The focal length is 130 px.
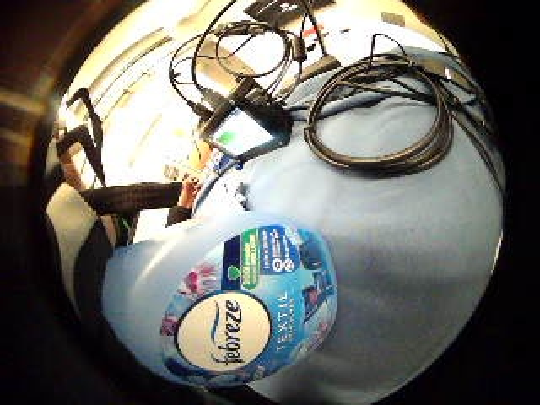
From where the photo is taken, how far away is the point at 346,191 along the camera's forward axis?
10.2 centimetres

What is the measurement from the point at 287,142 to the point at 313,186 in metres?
0.096

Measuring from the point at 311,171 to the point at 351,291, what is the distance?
0.117 metres

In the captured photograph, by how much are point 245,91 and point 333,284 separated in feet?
0.723

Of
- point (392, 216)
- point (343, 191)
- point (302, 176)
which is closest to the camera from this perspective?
point (392, 216)

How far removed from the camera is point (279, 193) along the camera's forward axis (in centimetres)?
16.1

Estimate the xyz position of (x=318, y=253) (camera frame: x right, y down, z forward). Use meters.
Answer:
(0.031, 0.043, 0.085)

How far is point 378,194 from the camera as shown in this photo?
0.269 feet

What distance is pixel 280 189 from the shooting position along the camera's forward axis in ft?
0.528

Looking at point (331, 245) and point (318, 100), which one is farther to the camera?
point (318, 100)

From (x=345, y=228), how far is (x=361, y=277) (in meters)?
0.039

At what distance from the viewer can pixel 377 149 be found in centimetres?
9.1

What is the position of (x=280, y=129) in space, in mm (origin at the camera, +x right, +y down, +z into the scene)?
(10, -99, 184)

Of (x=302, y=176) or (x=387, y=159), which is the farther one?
(x=302, y=176)

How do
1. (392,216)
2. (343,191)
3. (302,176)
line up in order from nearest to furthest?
(392,216) < (343,191) < (302,176)

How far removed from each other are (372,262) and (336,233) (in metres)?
0.035

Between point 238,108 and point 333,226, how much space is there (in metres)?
0.167

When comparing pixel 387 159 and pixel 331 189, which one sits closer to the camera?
pixel 387 159

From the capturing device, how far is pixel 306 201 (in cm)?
12.8

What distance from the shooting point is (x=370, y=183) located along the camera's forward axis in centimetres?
9.0

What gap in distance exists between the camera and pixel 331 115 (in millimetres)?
152

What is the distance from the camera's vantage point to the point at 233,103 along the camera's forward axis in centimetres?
13.5

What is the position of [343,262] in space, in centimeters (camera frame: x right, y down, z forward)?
(5.0, 4.9, 8.1)
